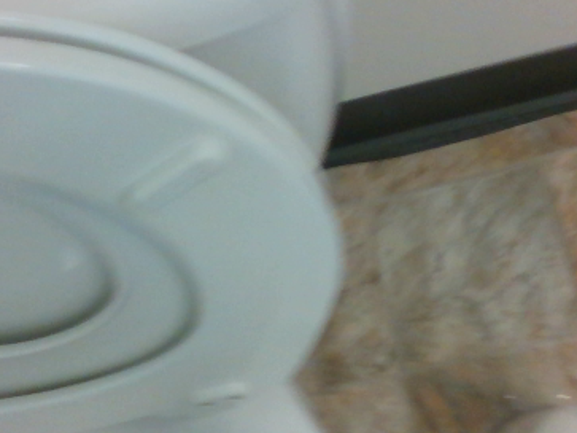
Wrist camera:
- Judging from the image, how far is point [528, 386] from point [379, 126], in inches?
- About 12.7 inches apart.
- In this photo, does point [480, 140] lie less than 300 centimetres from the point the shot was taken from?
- yep
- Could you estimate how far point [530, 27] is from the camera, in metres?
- It's about 0.997 metres away.
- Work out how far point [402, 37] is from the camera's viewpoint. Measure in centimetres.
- Depth: 96.3 centimetres.
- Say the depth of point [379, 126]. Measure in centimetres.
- That's 109.4 centimetres.
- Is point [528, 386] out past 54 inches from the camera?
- nope
